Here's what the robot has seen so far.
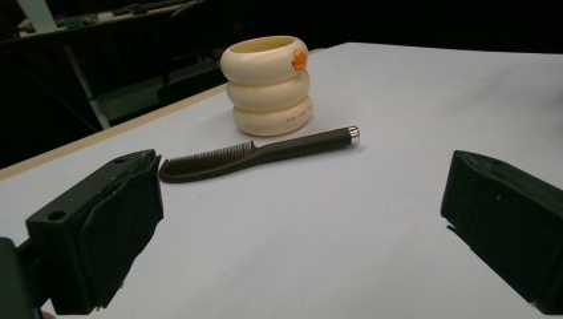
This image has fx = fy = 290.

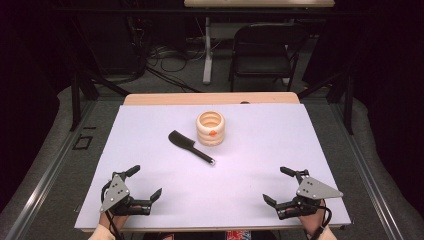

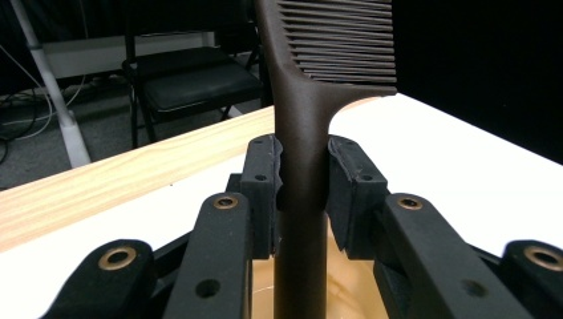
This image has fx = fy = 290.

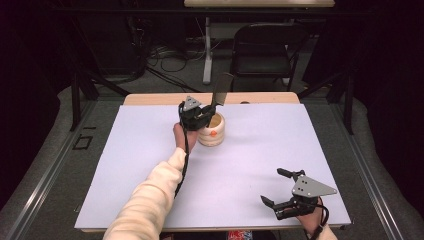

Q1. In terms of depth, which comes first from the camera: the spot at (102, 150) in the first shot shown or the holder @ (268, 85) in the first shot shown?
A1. The holder @ (268, 85) in the first shot shown.

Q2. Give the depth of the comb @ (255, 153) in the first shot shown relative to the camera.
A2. 29.9 centimeters.

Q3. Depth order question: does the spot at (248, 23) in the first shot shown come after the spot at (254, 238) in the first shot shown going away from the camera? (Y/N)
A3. Y.

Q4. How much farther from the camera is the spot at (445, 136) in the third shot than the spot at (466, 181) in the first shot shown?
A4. 30.0 centimeters.

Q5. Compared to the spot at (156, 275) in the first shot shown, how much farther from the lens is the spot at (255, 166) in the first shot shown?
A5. 10.2 centimeters.

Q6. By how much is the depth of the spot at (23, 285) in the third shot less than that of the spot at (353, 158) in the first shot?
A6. 10.4 centimeters.

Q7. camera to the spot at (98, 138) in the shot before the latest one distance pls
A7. 131.3 centimeters.

